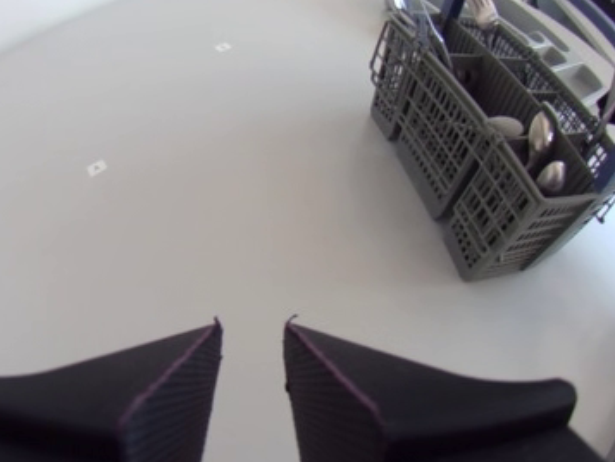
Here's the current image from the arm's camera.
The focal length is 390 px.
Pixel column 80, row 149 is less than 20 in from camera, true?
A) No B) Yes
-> B) Yes
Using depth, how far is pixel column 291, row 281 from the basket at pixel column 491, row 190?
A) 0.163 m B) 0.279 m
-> A) 0.163 m
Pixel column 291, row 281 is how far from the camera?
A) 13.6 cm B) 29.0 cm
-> B) 29.0 cm
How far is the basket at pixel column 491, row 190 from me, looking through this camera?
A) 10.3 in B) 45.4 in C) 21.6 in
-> A) 10.3 in
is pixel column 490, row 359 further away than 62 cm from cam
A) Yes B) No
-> B) No
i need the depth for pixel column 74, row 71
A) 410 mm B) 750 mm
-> A) 410 mm
